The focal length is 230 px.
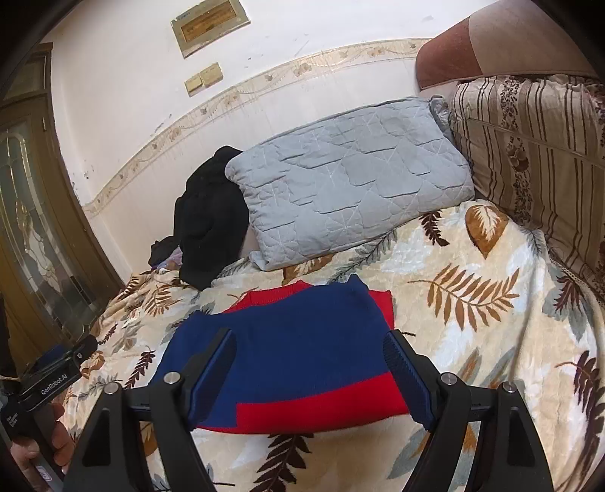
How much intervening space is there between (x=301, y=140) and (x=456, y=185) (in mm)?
391

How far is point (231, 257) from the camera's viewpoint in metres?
0.664

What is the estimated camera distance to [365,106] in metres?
0.501

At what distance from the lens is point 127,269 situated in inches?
46.13

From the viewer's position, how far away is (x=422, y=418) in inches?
2.50

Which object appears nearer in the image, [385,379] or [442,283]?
[385,379]

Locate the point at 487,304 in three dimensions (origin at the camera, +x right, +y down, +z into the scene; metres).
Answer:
(0.250, 0.052, 0.248)

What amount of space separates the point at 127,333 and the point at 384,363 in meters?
0.703

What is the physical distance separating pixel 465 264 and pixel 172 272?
0.802 m

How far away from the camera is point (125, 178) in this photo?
87.8 centimetres

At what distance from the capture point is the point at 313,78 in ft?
2.157

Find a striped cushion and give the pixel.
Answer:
(536, 150)

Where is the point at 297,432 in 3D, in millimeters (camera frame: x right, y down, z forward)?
(-11, 178, 205)

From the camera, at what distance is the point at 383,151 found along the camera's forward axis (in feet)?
1.549

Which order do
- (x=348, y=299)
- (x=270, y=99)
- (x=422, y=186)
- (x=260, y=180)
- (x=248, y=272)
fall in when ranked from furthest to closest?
1. (x=270, y=99)
2. (x=248, y=272)
3. (x=260, y=180)
4. (x=422, y=186)
5. (x=348, y=299)

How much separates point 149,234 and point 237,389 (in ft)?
3.762

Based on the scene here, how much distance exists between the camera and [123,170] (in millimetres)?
853

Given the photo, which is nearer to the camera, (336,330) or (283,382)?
(283,382)
